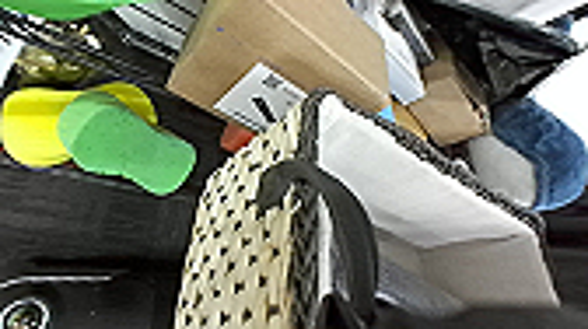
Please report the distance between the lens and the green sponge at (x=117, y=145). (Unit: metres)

0.491 m

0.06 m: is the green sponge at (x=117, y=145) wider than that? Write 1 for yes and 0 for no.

1

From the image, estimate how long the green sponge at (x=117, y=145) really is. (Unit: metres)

0.224 m

